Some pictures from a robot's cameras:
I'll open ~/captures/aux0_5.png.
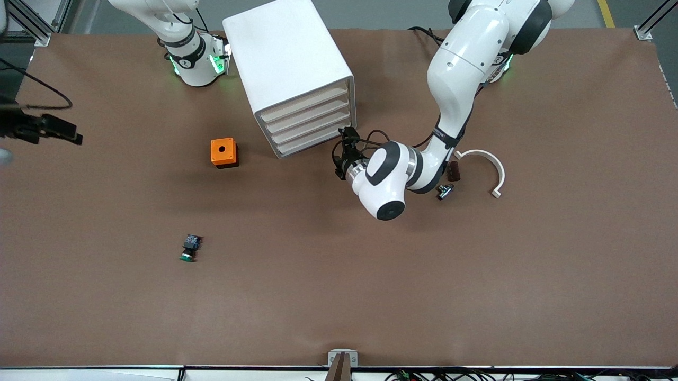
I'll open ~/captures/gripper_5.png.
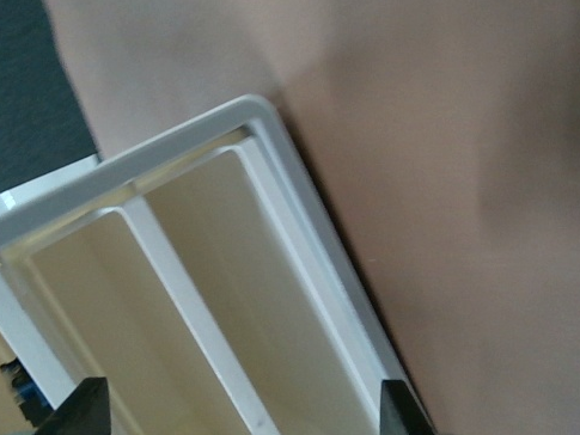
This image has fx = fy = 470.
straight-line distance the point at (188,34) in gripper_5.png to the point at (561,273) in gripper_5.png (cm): 24.9
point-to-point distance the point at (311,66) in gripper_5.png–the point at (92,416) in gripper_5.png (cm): 17.0
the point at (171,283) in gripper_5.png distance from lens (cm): 21.6
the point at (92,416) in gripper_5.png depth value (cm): 13.3
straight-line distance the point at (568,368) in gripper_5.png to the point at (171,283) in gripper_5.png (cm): 17.0
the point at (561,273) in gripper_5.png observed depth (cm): 16.5
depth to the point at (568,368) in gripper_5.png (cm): 18.1
